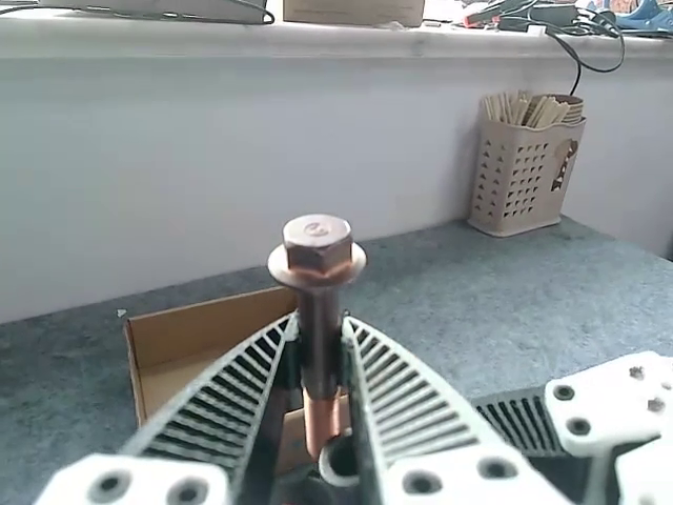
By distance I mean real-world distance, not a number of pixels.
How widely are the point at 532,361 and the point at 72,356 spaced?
0.41 m

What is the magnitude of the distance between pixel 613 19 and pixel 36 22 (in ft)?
2.40

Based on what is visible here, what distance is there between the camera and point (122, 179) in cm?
45.7

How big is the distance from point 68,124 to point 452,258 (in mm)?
451

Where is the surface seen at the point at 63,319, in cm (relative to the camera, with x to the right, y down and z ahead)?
(-26.5, 6.5, 46.4)

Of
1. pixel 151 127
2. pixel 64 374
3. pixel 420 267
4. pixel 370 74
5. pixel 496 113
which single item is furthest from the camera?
pixel 496 113

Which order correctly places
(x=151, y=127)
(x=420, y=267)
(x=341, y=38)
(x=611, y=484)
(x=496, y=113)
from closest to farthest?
(x=611, y=484) < (x=151, y=127) < (x=341, y=38) < (x=420, y=267) < (x=496, y=113)

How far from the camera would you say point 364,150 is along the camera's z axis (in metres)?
0.59

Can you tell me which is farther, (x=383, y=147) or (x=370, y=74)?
(x=383, y=147)

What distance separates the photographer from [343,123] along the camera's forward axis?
55.7cm

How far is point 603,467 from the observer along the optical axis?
0.12 meters

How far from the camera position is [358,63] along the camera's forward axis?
0.54 metres

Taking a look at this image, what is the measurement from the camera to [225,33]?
42.6cm

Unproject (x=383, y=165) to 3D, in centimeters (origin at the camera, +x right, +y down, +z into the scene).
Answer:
(6.1, -11.2, 61.4)

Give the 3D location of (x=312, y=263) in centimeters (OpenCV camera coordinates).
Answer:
(-0.5, 0.2, 9.9)

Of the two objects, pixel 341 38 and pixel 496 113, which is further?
pixel 496 113

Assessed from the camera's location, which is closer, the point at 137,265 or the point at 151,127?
the point at 151,127

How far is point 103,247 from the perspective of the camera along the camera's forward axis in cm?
47.4

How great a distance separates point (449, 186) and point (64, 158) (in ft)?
1.60

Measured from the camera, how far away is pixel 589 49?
66.3 cm

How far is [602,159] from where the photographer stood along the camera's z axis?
838mm

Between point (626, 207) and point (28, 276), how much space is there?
39.91 inches

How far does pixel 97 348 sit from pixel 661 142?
1.02m
